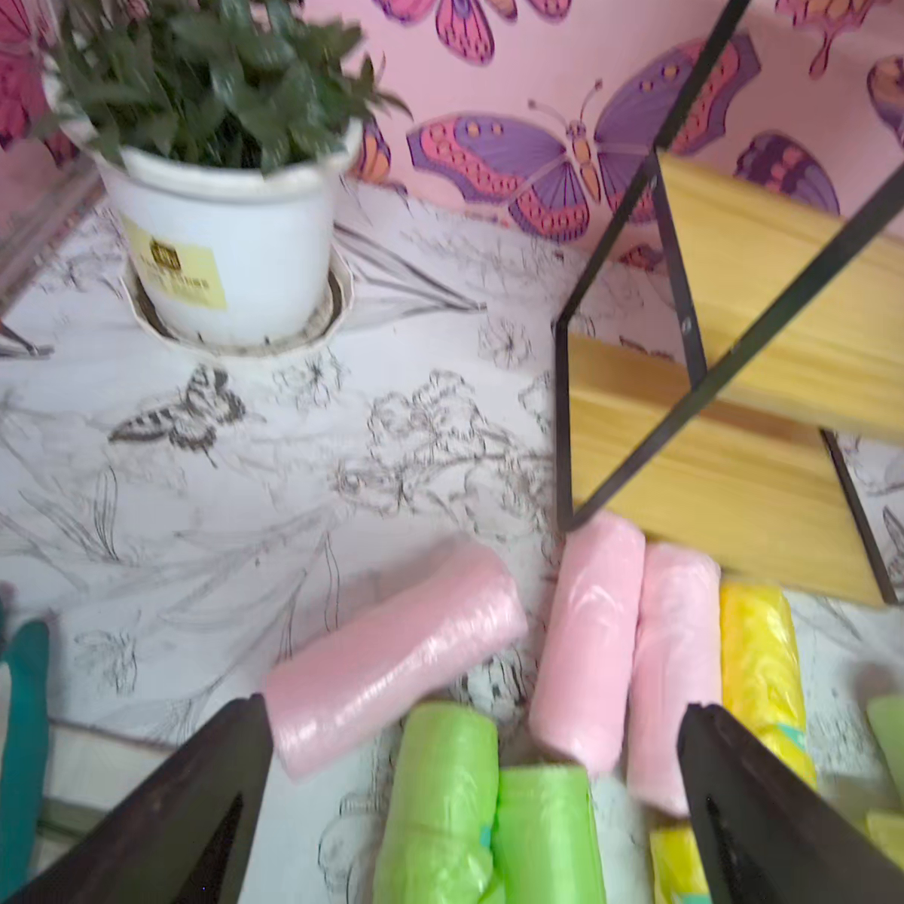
Query: Which direction, left or right, is a sideways-moving arm going if it passes over the pink roll at (348, 685) before the yellow roll at (760, 642)?
Result: Right.
Query: Using column numbers that increase to the right, is the column of the yellow roll at (760, 642) the smaller number compared with the pink roll at (348, 685)?
Result: No.
Query: Reading the picture downward from its upper edge, which comes last, the lime green roll at (544, 836) or the pink roll at (348, 685)?
Result: The lime green roll.
Query: Measuring in pixels up from the bottom edge of the photo, is the lime green roll at (544, 836) at a greater height than the pink roll at (348, 685)?
Result: No.
